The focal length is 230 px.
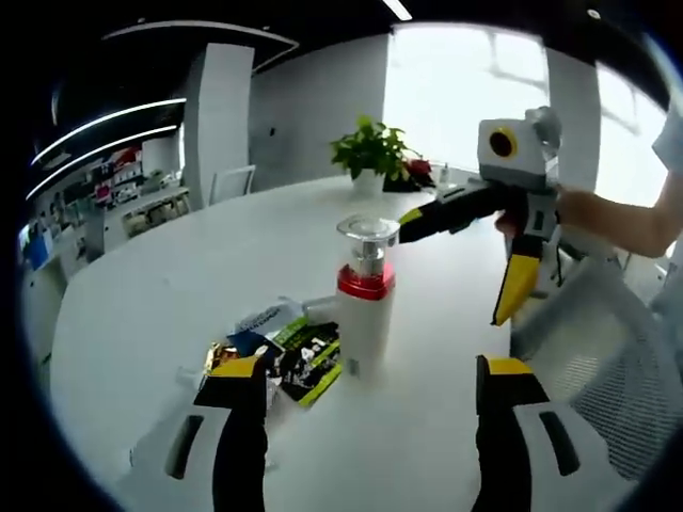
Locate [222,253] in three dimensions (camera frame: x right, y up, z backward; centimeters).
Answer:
(-33.5, 2.2, -45.9)

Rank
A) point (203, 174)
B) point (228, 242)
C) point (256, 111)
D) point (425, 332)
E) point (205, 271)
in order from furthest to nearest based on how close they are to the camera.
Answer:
point (256, 111) > point (203, 174) > point (228, 242) > point (205, 271) > point (425, 332)

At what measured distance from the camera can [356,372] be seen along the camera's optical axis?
0.666 feet

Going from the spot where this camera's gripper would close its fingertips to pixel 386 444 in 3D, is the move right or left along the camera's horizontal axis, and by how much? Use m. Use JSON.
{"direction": "right", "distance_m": 0.023}

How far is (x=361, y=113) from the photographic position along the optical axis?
6.846ft

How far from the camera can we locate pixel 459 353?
0.251 m

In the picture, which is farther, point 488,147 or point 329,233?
point 329,233

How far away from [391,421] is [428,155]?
2359 millimetres

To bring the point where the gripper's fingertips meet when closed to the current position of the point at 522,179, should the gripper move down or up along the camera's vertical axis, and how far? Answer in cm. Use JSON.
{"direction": "up", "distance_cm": 12.1}

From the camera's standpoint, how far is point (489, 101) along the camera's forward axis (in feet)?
5.026

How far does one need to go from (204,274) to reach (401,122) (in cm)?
234.3

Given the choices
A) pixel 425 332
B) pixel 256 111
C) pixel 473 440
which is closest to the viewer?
pixel 473 440

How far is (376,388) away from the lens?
21.1 centimetres

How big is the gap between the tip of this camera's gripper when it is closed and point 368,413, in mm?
114

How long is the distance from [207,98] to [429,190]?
8.054 feet

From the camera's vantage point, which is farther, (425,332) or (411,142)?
(411,142)

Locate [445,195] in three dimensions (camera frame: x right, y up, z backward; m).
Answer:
(0.084, 0.069, -0.217)

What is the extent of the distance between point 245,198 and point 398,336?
99.0 centimetres

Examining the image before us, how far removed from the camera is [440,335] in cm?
28.1

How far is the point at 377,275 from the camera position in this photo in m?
0.160

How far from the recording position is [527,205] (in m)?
0.151

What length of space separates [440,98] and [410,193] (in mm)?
1526

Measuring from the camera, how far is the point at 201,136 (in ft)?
5.417

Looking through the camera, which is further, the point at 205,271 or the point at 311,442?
the point at 205,271

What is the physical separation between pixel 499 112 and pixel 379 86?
1.281 meters

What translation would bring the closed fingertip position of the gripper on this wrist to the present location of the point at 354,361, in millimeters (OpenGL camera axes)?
(-6, -40, -70)

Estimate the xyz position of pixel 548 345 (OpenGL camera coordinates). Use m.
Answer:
(0.244, -0.110, -0.211)
